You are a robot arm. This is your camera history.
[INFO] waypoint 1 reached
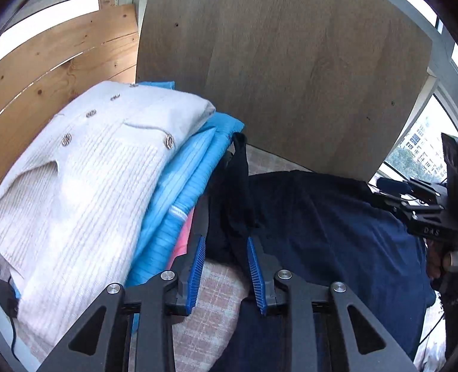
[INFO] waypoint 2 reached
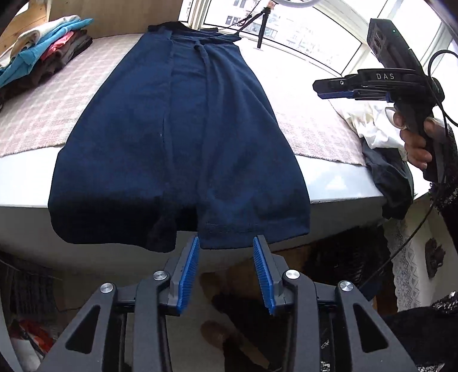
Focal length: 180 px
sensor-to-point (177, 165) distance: 0.171 meters
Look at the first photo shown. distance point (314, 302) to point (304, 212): 0.215 meters
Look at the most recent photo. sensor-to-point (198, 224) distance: 0.157 meters
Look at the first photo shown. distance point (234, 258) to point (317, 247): 0.116 meters
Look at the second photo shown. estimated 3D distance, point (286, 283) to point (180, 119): 0.197 meters
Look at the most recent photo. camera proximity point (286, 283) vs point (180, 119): Point (286, 283)
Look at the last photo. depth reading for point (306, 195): 0.198 meters
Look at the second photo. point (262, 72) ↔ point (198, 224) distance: 0.410 meters
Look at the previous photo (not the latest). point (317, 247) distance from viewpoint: 0.222 meters
